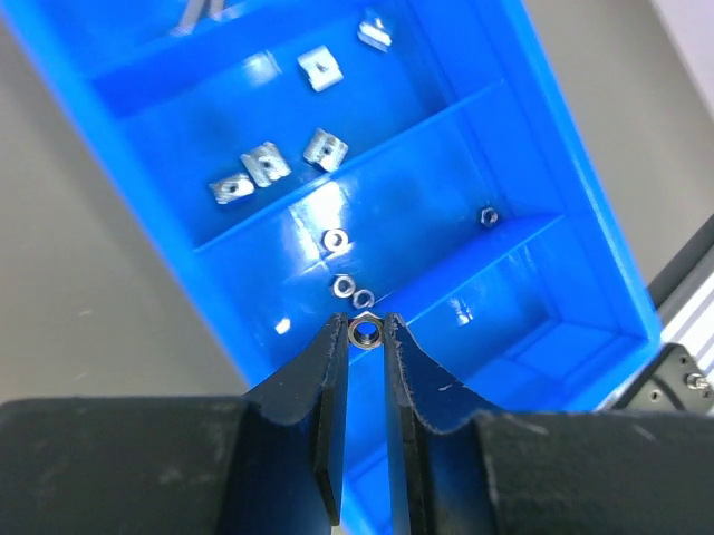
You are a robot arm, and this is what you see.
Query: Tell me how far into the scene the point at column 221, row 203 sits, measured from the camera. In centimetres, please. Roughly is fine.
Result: Approx. 24 cm.
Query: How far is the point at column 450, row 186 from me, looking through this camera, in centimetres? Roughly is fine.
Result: Approx. 29 cm.
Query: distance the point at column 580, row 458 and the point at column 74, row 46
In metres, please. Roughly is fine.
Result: Approx. 0.28 m.
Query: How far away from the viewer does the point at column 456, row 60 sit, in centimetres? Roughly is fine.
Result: Approx. 25 cm.
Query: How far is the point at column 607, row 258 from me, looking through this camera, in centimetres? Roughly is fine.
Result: Approx. 24 cm.
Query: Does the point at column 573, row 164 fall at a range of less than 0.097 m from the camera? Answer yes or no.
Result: No.
